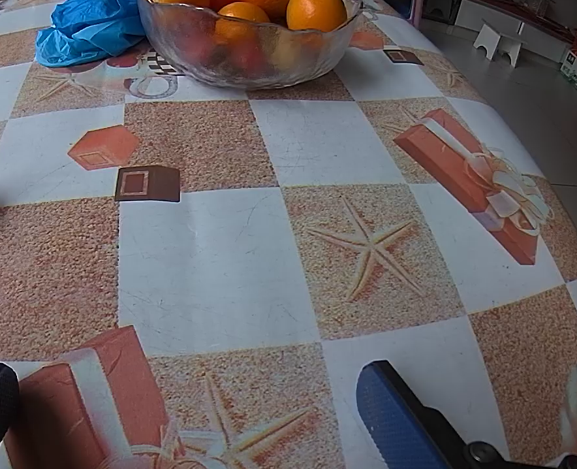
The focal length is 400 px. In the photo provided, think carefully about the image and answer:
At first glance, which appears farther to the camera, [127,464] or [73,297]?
[73,297]

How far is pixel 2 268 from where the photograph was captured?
114 mm

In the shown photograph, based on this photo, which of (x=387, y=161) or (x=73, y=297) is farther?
(x=387, y=161)

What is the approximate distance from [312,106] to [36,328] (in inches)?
6.59

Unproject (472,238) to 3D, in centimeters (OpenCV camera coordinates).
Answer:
(8.3, 0.1, 16.6)

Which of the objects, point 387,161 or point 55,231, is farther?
point 387,161

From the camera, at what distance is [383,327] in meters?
0.132

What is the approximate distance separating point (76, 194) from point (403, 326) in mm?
132

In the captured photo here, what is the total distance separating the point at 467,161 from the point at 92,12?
23.0 cm

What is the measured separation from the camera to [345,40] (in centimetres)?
19.3

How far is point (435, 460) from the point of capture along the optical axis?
7.0 centimetres

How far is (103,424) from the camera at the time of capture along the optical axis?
0.093 metres

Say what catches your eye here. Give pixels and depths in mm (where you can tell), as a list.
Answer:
- glass bowl [249, 59]
- crumpled blue bag [98, 10]: 196 mm

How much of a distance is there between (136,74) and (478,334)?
8.32 inches

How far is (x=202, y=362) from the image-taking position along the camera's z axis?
11.2 centimetres

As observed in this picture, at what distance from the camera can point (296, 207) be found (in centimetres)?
15.7

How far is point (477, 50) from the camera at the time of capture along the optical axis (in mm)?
1962

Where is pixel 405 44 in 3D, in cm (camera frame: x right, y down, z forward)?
(9.7, -14.2, 27.4)
